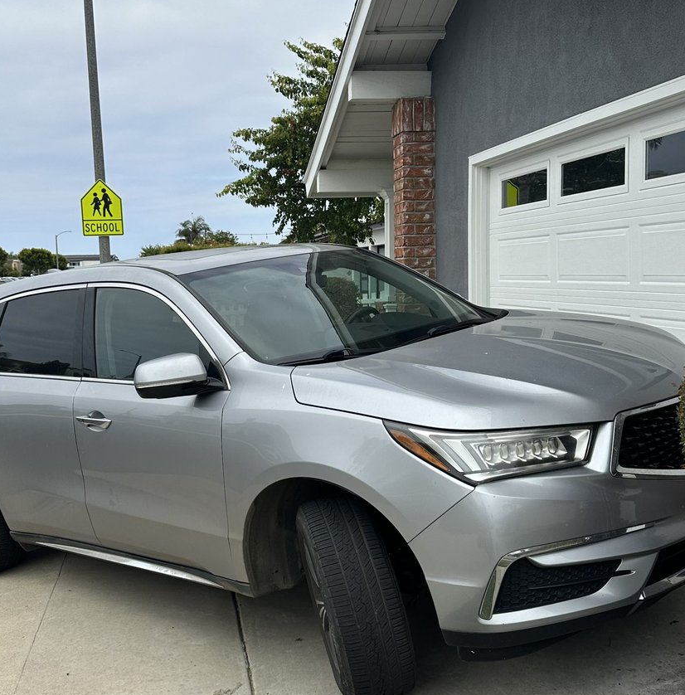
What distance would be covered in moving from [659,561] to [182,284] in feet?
7.42

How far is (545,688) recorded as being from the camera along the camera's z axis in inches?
135

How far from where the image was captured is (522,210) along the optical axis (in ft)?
25.8

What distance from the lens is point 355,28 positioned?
8861mm

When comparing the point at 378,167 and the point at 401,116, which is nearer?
the point at 401,116

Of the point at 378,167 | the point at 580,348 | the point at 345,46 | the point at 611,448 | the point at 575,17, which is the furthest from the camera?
the point at 378,167

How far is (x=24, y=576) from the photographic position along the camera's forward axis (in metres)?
4.99

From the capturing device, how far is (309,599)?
14.8 feet

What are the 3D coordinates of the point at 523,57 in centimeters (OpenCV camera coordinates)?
(152, -244, 744)

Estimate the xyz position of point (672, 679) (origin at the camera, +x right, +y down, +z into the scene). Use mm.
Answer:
(1227, 1235, 3391)

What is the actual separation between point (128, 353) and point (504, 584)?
2.08 metres

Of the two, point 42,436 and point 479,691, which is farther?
point 42,436

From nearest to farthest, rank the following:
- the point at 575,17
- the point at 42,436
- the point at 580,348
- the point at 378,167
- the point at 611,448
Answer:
the point at 611,448 < the point at 580,348 < the point at 42,436 < the point at 575,17 < the point at 378,167

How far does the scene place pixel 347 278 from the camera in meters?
4.34

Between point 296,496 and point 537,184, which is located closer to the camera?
point 296,496

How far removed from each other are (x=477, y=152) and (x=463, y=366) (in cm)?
559

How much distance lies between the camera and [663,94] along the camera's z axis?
18.3 ft

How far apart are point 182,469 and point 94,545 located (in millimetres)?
926

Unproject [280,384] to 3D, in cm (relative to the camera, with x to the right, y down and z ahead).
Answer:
(-24, 14, 340)

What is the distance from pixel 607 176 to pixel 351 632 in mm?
4513

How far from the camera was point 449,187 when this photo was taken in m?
9.37

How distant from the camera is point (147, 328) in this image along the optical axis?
4.05 meters

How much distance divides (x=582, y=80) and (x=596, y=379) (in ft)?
13.2
